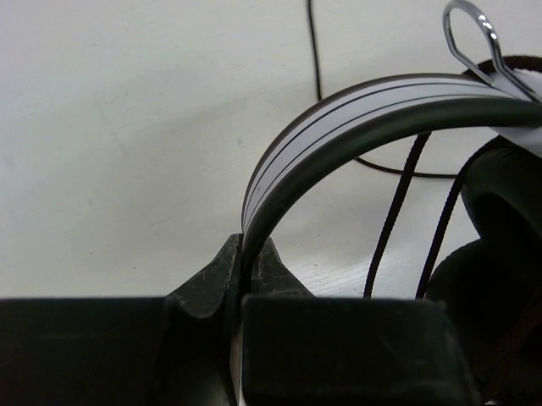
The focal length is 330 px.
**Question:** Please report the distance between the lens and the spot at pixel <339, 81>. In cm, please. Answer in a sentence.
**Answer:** The picture puts the spot at pixel <339, 81> at a depth of 35 cm.

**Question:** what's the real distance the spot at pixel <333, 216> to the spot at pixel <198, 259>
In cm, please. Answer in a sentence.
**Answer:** The spot at pixel <333, 216> and the spot at pixel <198, 259> sit about 15 cm from each other.

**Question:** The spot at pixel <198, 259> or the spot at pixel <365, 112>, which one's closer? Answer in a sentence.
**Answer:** Between the spot at pixel <365, 112> and the spot at pixel <198, 259>, the lens is nearest to the spot at pixel <365, 112>.

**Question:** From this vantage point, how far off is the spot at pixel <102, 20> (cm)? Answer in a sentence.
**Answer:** From where the picture was taken, the spot at pixel <102, 20> is about 34 cm away.

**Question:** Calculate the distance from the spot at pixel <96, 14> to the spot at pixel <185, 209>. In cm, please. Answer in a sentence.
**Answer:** The direct distance between the spot at pixel <96, 14> and the spot at pixel <185, 209> works out to 22 cm.

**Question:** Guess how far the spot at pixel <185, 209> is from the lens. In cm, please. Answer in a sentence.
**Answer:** Looking through the camera, the spot at pixel <185, 209> is about 34 cm away.

